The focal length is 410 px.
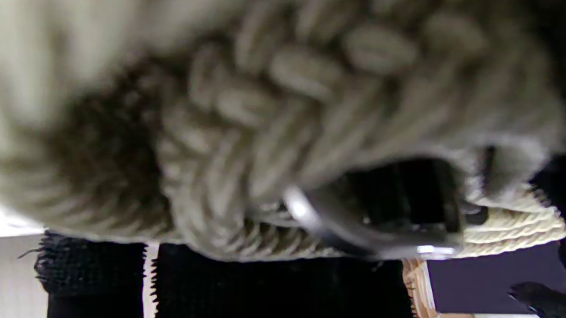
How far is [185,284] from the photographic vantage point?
92 mm

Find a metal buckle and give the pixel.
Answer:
[373, 222]

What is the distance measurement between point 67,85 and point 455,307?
1.535ft

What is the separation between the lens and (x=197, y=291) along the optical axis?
0.297 ft

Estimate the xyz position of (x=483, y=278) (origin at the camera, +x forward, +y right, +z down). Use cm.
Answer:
(40.8, 20.4, 12.1)

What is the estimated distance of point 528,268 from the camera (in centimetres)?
37.7

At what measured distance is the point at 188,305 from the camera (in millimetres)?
89

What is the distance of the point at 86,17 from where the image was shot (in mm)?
47

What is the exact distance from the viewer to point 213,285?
9.1 cm

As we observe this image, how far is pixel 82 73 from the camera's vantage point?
0.164 ft

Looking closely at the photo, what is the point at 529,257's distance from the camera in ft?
1.234

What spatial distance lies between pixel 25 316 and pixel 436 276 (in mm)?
453

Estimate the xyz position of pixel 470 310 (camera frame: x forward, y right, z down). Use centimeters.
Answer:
(41.8, 19.7, 15.9)
